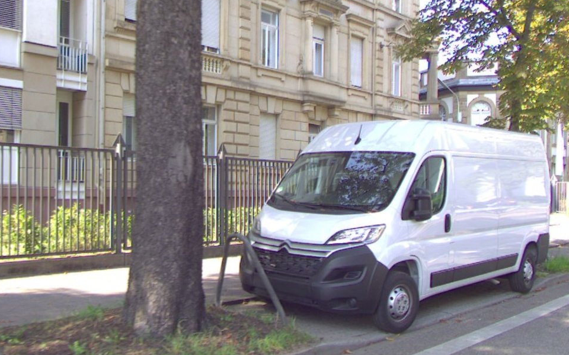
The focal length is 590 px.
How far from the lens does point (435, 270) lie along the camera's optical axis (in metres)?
7.37

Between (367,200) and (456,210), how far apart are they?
1.39m

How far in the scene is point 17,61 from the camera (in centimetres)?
1445

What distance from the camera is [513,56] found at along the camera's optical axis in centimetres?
1227

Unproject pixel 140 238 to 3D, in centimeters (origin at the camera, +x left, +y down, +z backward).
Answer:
(128, 52, -511)

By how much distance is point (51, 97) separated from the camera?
15010 millimetres

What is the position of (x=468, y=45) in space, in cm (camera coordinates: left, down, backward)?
(-412, -290, -1425)

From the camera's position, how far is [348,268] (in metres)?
6.44

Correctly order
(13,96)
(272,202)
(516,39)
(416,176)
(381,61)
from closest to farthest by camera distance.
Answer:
1. (416,176)
2. (272,202)
3. (516,39)
4. (13,96)
5. (381,61)

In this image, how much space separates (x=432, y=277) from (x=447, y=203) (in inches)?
34.4

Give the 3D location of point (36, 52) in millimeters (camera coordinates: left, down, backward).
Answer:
(6470, -3158, -14675)

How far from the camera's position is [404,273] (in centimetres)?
679

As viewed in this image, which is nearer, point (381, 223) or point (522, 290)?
point (381, 223)

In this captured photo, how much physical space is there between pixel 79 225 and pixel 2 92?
21.1 ft

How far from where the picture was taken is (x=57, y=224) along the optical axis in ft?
31.0

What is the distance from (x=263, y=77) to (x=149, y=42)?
17.0m

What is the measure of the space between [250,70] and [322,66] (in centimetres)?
496

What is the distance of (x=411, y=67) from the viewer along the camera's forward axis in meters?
30.2

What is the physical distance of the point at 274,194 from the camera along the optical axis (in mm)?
7897

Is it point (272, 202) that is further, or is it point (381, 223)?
point (272, 202)

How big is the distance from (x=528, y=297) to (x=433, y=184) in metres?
2.81

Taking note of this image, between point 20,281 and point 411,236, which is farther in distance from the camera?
point 20,281

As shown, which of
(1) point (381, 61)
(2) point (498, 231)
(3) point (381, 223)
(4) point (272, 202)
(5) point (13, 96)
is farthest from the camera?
(1) point (381, 61)
